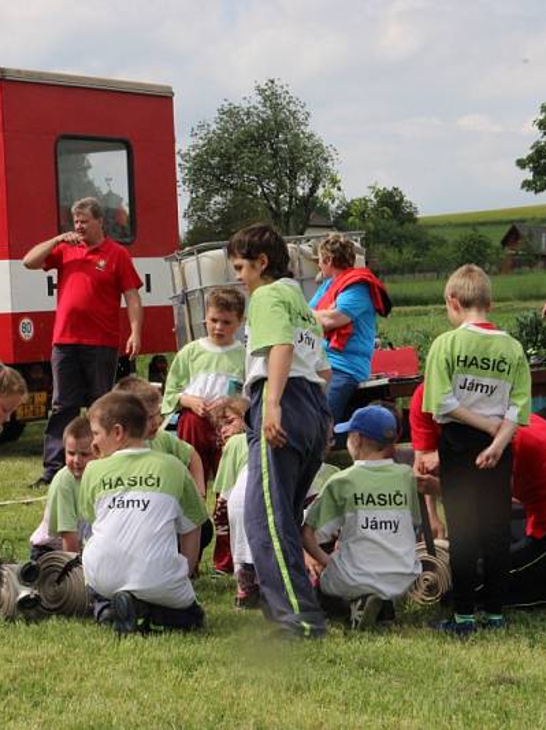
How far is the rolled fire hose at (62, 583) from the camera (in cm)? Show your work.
Endpoints: (61, 550), (61, 616)
Physical size ≈ 28.7 cm
Size in the image = 616 − 550 = 66 px
Focal length ≈ 1440 px
Distance from the camera = focal length × physical size ÷ size in the image = 1440 × 28.7 ÷ 66 = 626.2 cm
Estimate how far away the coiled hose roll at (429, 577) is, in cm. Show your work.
Endpoints: (439, 539), (426, 606)
Physical size ≈ 30.6 cm
Size in the image = √((439 − 426)² + (606 − 539)²) = 68 px
Distance from the camera = focal length × physical size ÷ size in the image = 1440 × 30.6 ÷ 68 = 648.0 cm
